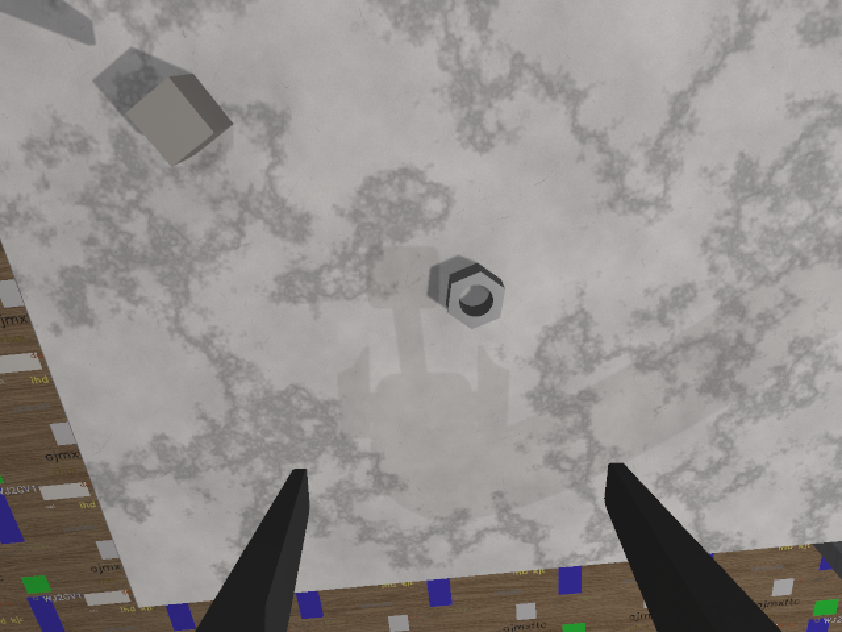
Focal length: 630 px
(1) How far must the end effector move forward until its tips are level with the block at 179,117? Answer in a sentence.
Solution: The axial distance from the jaws to the block at 179,117 is 21.6 cm.
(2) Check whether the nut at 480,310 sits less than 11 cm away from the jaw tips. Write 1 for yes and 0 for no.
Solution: 0
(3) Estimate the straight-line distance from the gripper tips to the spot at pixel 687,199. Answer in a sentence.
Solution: The Euclidean distance from the gripper fingertips to the spot at pixel 687,199 is 30.1 cm.
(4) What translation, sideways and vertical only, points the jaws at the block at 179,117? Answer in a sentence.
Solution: The gripper is lined up with the block at 179,117 once it moves 12.0 cm left and 5.9 cm up.
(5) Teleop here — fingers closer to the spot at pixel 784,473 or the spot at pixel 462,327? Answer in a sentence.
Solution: The jaws are nearer to one of the spot at pixel 784,473 and the spot at pixel 462,327, namely the spot at pixel 462,327.
